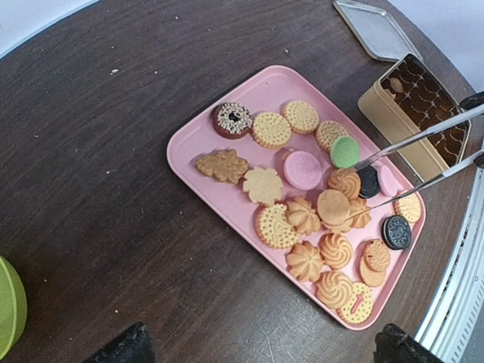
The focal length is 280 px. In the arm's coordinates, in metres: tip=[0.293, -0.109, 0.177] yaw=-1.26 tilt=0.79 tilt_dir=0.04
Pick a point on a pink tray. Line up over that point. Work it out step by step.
Pink tray: at (277, 86)
Where the gripper would land: (218, 311)
Error right in the image ≈ 0.061 m
Error up in the image ≈ 0.280 m
Image right, in the arm's axes = (cos(yaw), sin(yaw)) = (cos(-1.26), sin(-1.26)) = (0.306, -0.952)
Image up, in the arm's axes = (-sin(yaw), cos(yaw)) = (0.952, 0.306)
Move = error right * image right + error up * image up = 0.061 * (0.306, -0.952) + 0.280 * (0.952, 0.306) = (0.285, 0.028) m
New position = tip + move = (0.293, -0.109) + (0.285, 0.028) = (0.578, -0.081) m
Distance to move = sqrt(0.285^2 + 0.028^2) = 0.286 m
Already lined up (within 0.02 m)? 0.286 >= 0.02, so no
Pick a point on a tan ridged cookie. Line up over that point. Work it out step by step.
Tan ridged cookie: at (272, 127)
Where the gripper would land: (218, 311)
Error right in the image ≈ 0.050 m
Error up in the image ≈ 0.202 m
Image right, in the arm's axes = (cos(yaw), sin(yaw)) = (cos(-1.26), sin(-1.26)) = (0.306, -0.952)
Image up, in the arm's axes = (-sin(yaw), cos(yaw)) = (0.952, 0.306)
Move = error right * image right + error up * image up = 0.050 * (0.306, -0.952) + 0.202 * (0.952, 0.306) = (0.208, 0.014) m
New position = tip + move = (0.293, -0.109) + (0.208, 0.014) = (0.501, -0.095) m
Distance to move = sqrt(0.208^2 + 0.014^2) = 0.208 m
Already lined up (within 0.02 m)? 0.208 >= 0.02, so no
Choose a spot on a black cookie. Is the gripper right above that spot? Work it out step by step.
Black cookie: at (397, 233)
Where the gripper would land: (218, 311)
Error right in the image ≈ 0.219 m
Error up in the image ≈ 0.086 m
Image right, in the arm's axes = (cos(yaw), sin(yaw)) = (cos(-1.26), sin(-1.26)) = (0.306, -0.952)
Image up, in the arm's axes = (-sin(yaw), cos(yaw)) = (0.952, 0.306)
Move = error right * image right + error up * image up = 0.219 * (0.306, -0.952) + 0.086 * (0.952, 0.306) = (0.149, -0.182) m
New position = tip + move = (0.293, -0.109) + (0.149, -0.182) = (0.442, -0.291) m
Distance to move = sqrt(0.149^2 + (-0.182)^2) = 0.235 m
Lined up (within 0.02 m)? 0.235 >= 0.02, so no
